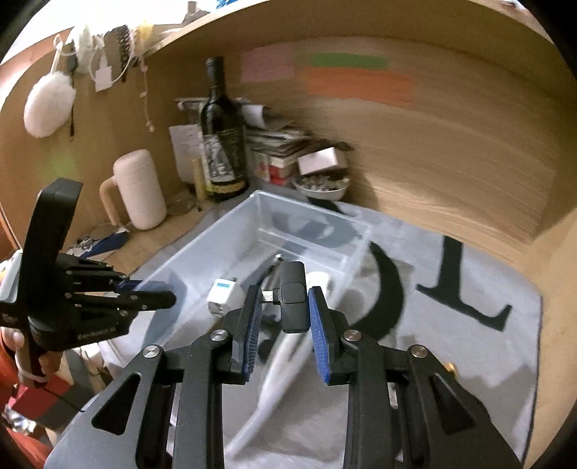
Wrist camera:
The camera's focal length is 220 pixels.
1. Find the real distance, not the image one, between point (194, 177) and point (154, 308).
Roughly 344 mm in a straight line.
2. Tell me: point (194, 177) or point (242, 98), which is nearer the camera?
It looks like point (242, 98) is nearer.
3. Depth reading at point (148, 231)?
Depth: 397 mm.
